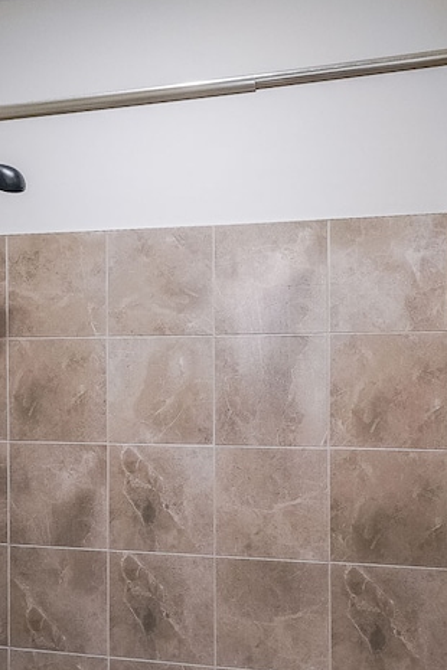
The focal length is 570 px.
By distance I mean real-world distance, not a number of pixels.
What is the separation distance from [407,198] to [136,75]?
82cm

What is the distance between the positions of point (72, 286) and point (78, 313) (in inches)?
3.1

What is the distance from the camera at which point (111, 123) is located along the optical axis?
5.33ft

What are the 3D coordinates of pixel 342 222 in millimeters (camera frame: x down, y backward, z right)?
(-285, -1535, 304)

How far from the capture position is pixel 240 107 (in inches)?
62.4

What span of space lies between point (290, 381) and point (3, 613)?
3.48ft

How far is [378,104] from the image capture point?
5.11 ft

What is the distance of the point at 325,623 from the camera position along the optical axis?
146cm

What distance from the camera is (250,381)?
1519 millimetres

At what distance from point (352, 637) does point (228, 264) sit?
1032 mm

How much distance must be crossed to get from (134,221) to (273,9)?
670mm

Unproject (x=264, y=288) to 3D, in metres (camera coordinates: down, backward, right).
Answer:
(-0.11, -1.53, 0.10)

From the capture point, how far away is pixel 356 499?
1.48m

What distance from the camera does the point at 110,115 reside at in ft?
5.30

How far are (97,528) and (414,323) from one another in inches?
39.9

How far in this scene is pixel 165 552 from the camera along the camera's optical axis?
151cm

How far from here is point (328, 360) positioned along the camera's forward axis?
4.95 ft

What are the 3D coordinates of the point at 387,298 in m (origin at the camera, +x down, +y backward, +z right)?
(-0.08, -1.51, 0.42)
